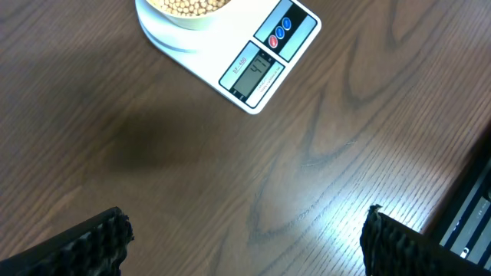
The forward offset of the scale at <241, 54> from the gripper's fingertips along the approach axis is 9.8 in.
